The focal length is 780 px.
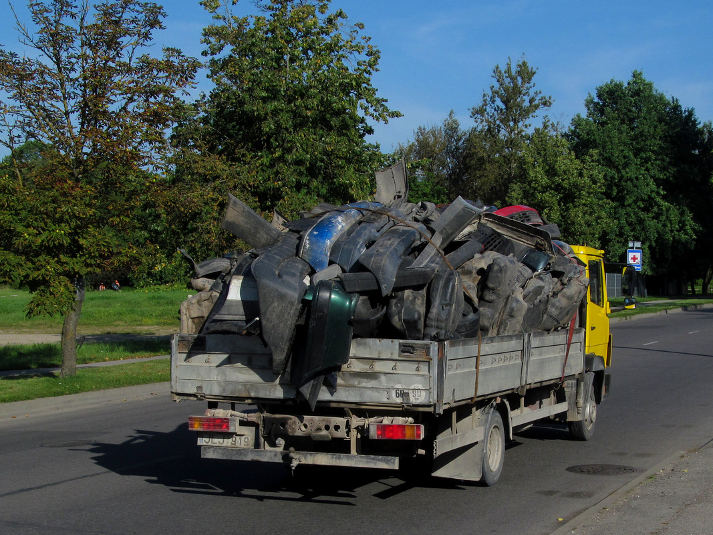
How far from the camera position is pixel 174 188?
656 inches

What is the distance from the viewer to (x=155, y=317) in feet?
119

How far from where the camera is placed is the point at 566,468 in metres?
8.37

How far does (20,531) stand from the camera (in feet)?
19.7

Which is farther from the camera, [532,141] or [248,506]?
[532,141]

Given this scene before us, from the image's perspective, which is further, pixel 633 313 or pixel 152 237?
pixel 633 313

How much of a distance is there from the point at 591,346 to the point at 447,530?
4.81 meters

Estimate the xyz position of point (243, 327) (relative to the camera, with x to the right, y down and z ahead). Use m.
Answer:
(-0.90, 0.48, 6.27)

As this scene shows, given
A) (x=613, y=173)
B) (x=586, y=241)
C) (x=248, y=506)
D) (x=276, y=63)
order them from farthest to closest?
(x=613, y=173) > (x=586, y=241) > (x=276, y=63) > (x=248, y=506)

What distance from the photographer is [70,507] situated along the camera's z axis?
265 inches

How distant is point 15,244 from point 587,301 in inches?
383

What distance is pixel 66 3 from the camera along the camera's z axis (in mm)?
14973

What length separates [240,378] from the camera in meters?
6.54

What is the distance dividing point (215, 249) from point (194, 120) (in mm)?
3275

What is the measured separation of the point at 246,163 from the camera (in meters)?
20.9

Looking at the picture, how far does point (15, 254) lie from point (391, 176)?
8.08 m

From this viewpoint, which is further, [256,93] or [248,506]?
[256,93]

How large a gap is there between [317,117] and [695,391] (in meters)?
12.4

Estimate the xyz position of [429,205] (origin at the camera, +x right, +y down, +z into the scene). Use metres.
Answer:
(0.75, -0.63, 8.00)

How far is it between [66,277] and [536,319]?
9803mm

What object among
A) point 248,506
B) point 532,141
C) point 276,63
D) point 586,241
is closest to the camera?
point 248,506

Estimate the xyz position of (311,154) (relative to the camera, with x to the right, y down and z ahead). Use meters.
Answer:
(-1.19, -3.02, 20.83)

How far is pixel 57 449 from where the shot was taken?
955cm
